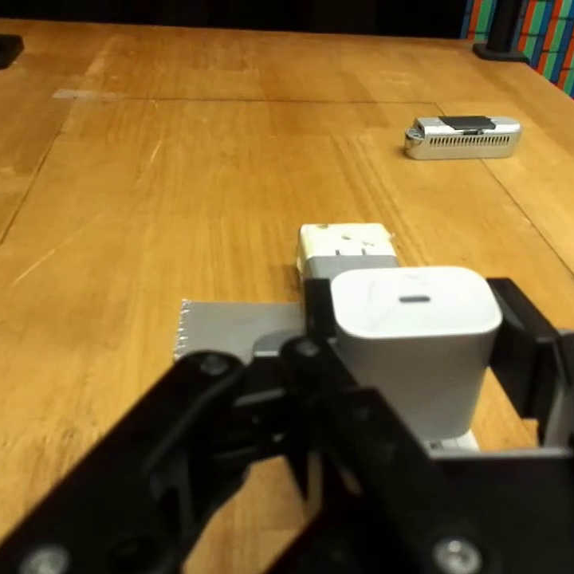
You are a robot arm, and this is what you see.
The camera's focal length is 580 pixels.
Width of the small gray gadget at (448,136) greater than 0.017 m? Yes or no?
Yes
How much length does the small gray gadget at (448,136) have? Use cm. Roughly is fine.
Maybe 9 cm.
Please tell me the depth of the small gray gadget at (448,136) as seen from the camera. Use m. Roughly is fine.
0.42 m from the camera.
